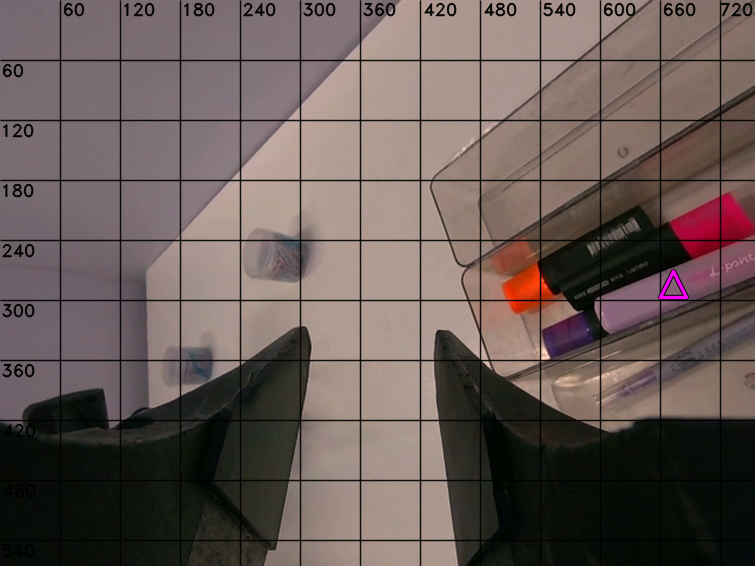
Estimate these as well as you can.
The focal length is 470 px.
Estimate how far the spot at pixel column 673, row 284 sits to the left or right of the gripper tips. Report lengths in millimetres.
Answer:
right 162 mm
